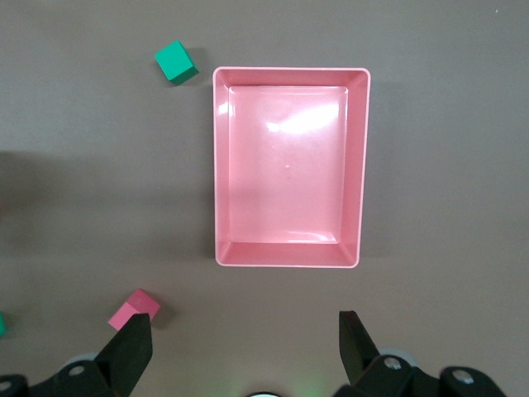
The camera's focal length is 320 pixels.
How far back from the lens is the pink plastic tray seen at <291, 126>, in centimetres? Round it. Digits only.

59

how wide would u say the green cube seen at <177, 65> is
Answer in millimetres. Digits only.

49

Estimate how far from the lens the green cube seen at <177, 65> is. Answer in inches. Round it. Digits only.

21

